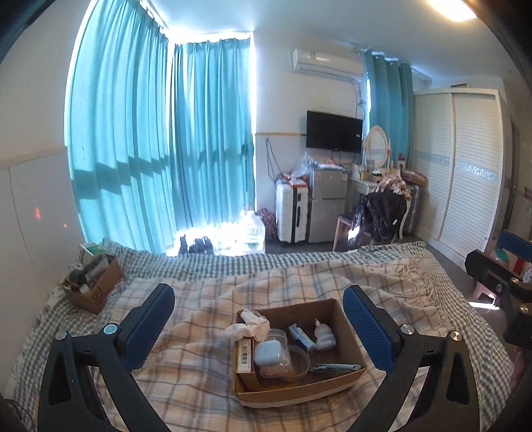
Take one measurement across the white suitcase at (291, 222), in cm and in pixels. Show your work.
True size ≈ 58.8 cm
Opposite edges: (291, 243), (292, 186)
Apparent size = sqrt((292 - 291)^2 + (243 - 186)^2) = 57 px
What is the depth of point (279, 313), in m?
0.404
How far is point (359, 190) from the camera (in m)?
2.061
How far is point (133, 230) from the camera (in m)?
1.212
